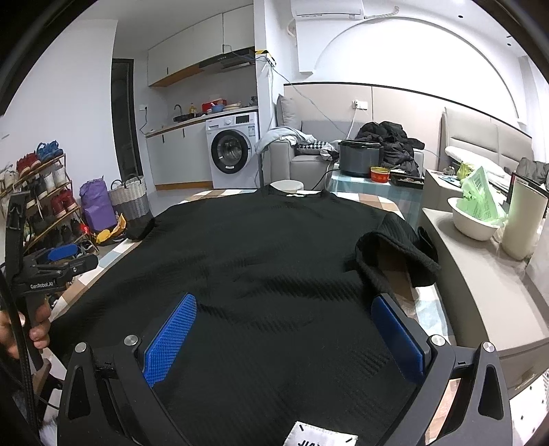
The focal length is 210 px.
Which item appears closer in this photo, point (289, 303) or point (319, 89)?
point (289, 303)

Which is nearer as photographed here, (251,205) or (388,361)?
(388,361)

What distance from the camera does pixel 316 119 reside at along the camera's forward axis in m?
2.370

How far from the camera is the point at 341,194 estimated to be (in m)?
0.682

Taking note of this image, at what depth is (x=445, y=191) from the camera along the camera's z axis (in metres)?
0.608

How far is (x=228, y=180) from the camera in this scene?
257.8cm

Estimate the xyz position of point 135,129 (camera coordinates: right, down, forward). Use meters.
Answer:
(-2.356, -1.721, 2.439)

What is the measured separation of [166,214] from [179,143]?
8.968ft

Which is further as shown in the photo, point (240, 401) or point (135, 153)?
point (135, 153)

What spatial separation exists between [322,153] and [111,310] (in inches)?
78.36

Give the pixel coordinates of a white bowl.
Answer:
(472, 223)

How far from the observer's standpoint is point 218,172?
2558mm

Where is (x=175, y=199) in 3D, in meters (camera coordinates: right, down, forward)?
(-1.453, -0.507, 2.562)

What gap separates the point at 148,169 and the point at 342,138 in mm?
3068

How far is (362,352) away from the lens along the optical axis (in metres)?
0.191

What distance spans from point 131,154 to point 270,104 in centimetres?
236.5

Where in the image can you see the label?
(319, 437)

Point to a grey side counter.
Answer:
[480, 274]

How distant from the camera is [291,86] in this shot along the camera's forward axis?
90.51 inches

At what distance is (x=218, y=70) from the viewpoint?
2401mm
